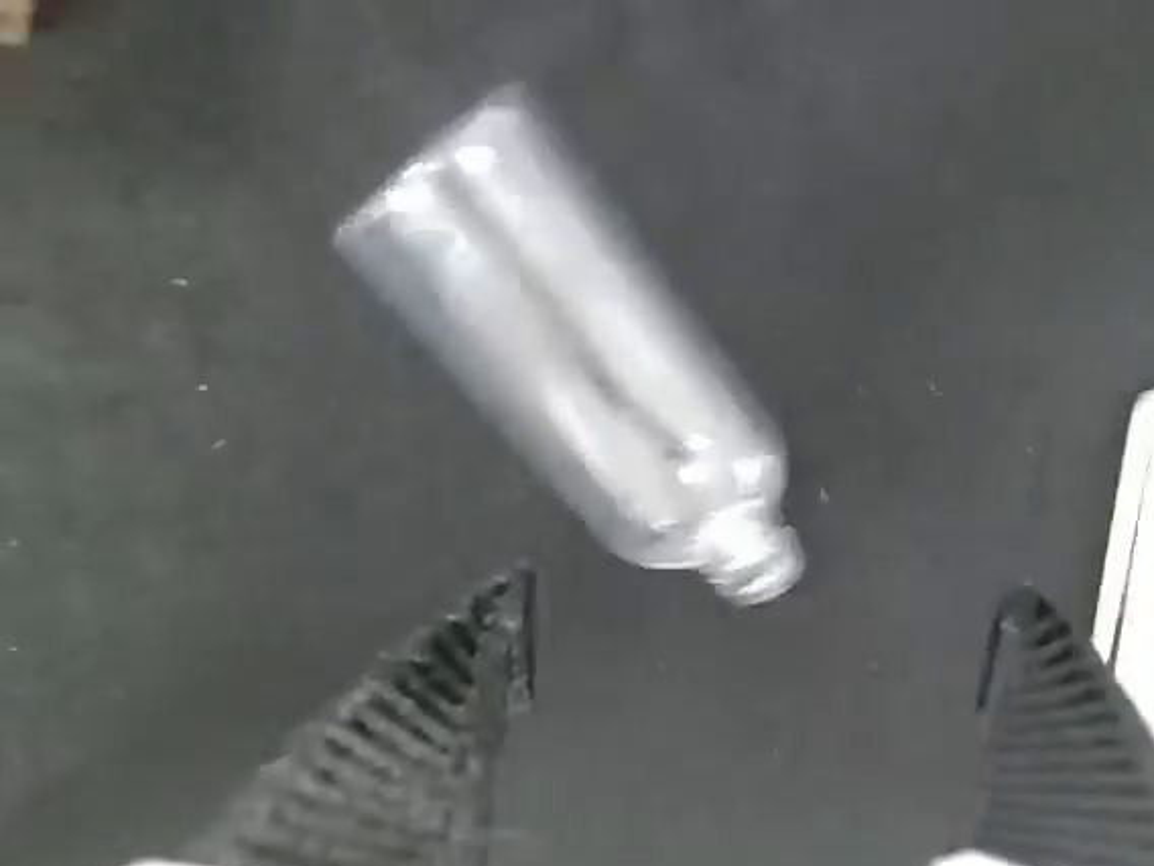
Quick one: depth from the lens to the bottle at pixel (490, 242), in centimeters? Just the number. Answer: 18.7
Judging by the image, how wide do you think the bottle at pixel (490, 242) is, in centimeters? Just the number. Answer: 4.7
